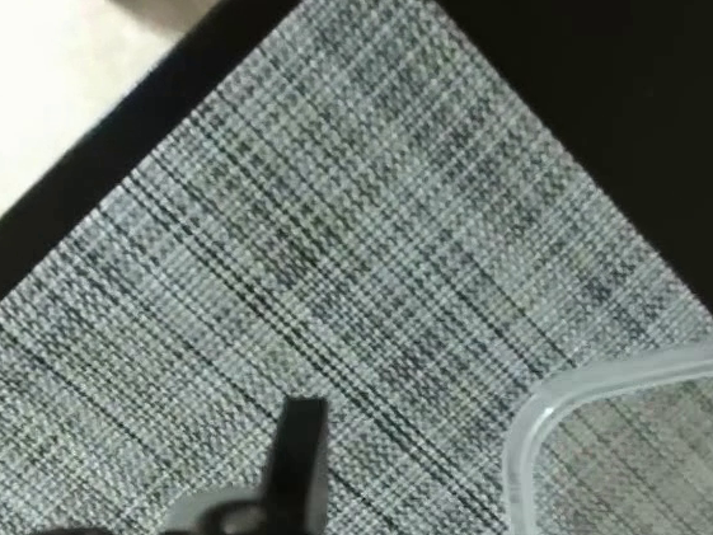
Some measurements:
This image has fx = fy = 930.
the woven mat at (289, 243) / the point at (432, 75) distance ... 5 centimeters
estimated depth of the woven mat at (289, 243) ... 23 centimeters
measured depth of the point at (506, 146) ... 23 centimeters
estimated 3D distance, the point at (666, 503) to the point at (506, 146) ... 11 centimeters
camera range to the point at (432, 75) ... 23 centimeters
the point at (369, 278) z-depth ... 24 centimeters
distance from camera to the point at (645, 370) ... 25 centimeters
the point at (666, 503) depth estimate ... 26 centimeters
